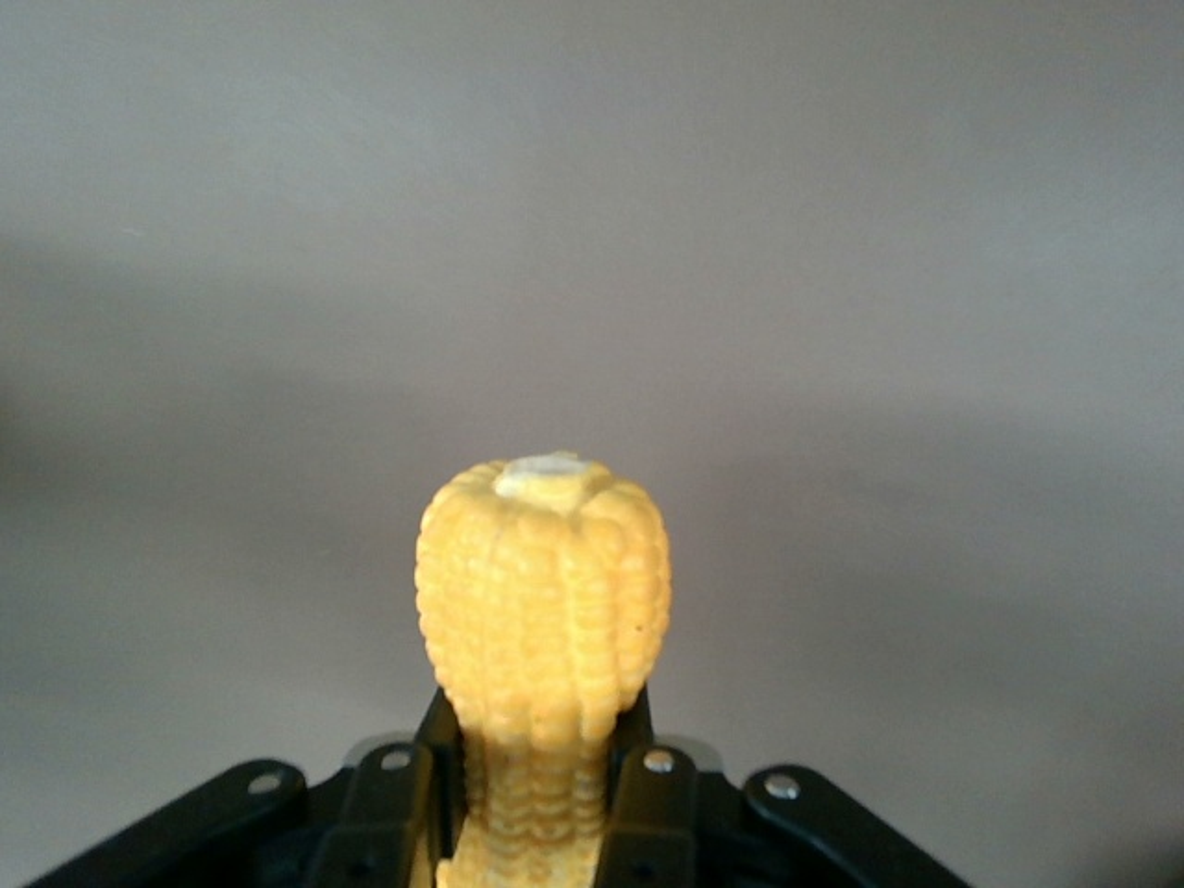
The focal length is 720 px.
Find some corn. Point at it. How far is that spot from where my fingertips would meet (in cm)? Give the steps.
Where the fingertips would meet: at (549, 707), depth ≈ 16.4 cm
Corn: at (541, 550), depth ≈ 12.1 cm
Ahead = object depth - fingertip depth = 12.1 - 16.4 = -4.3 cm
Right of the fingertips ≈ 0.1 cm
Down from the fingertips ≈ -4.2 cm
Distance = sqrt(ahead^2 + right^2 + down^2) = sqrt((-4.3)^2 + 0.1^2 + (-4.2)^2) = 6.0 cm
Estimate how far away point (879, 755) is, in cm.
35.2
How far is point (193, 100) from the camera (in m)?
0.308
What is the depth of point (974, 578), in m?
0.325
